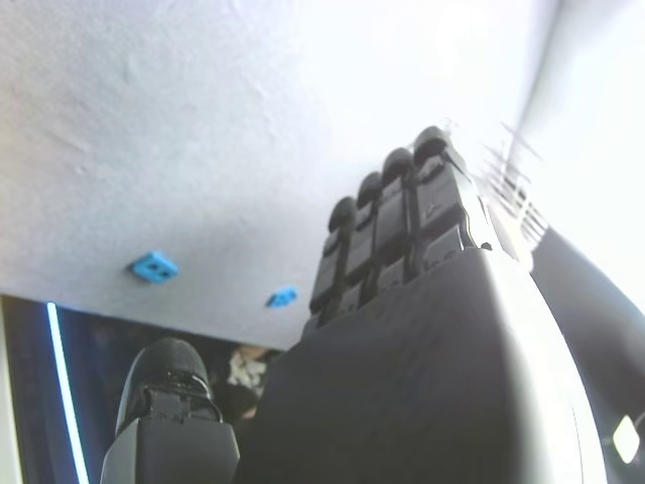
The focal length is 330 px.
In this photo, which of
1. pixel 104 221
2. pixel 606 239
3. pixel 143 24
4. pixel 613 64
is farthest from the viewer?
pixel 606 239

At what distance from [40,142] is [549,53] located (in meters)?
0.52

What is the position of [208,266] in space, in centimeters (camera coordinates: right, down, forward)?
(-16.4, 1.1, 39.7)

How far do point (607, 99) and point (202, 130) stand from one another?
18.56 inches

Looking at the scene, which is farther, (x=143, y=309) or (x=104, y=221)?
(x=143, y=309)

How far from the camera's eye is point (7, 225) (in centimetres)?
23.2

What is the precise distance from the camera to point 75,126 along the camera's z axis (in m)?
0.21

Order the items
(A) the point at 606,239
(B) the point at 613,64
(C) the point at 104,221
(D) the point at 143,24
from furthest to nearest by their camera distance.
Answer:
1. (A) the point at 606,239
2. (B) the point at 613,64
3. (C) the point at 104,221
4. (D) the point at 143,24

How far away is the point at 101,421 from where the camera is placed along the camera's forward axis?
0.50m

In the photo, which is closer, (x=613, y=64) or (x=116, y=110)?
(x=116, y=110)

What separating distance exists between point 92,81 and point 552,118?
1.753 ft

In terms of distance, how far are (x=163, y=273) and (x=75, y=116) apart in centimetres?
18.5

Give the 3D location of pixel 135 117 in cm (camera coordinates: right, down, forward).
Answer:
(-14.1, -9.5, 22.2)

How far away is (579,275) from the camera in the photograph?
0.63m

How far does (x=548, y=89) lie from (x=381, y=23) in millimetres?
306

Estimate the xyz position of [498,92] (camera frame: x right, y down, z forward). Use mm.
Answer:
(195, -211, 421)

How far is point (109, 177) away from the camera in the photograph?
246mm

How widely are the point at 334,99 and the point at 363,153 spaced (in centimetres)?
9.0

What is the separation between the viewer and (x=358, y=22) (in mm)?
253

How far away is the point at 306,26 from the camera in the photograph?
0.770 ft

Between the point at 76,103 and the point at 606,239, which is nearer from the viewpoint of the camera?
the point at 76,103

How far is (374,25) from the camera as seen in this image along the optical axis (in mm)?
262

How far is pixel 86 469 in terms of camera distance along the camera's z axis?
0.44 meters
